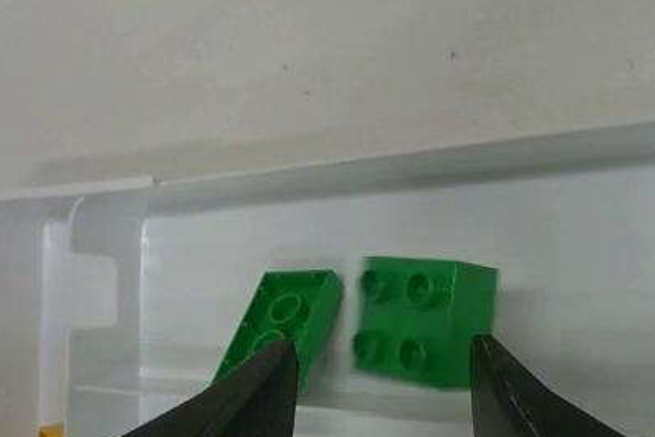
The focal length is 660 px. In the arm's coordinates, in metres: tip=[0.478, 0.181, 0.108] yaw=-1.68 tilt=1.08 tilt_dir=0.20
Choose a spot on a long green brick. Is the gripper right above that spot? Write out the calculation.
Long green brick: pixel (283, 325)
Spot straight below the gripper: (405, 350)
Offset right in the picture ≈ -0.072 m
Offset up in the picture ≈ 0.009 m
Picture right, in the arm's axes = (cos(yaw), sin(yaw)) = (cos(-1.68), sin(-1.68)) = (-0.109, -0.994)
Picture up, in the arm's axes = (-sin(yaw), cos(yaw)) = (0.994, -0.109)
Move = offset right · picture right + offset up · picture up = -0.072 · (-0.109, -0.994) + 0.009 · (0.994, -0.109) = (0.017, 0.071) m
Goal = tip + move = (0.478, 0.181) + (0.017, 0.071) = (0.495, 0.252) m
Distance to move = √(0.017² + 0.071²) = 0.073 m
Lined up (within 0.02 m)? 0.073 ≥ 0.02, so no
